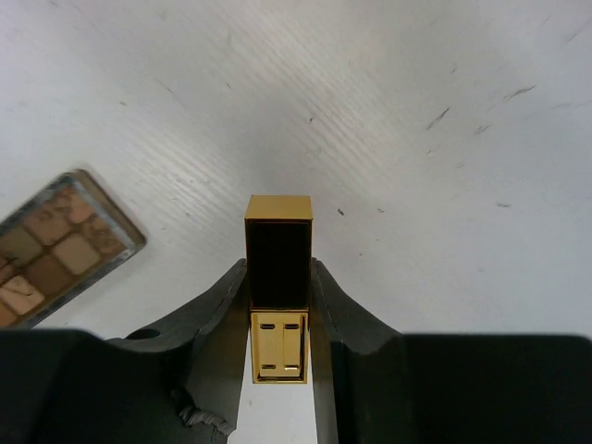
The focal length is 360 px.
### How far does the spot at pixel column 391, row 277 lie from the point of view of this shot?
22 centimeters

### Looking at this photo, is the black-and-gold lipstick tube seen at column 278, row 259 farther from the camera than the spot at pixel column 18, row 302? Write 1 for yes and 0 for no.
0

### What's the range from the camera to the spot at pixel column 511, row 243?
22 centimeters

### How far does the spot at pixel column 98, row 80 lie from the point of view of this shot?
18 centimeters

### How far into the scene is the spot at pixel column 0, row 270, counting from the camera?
20 centimeters

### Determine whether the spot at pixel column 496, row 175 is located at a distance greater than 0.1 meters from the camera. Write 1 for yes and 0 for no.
1

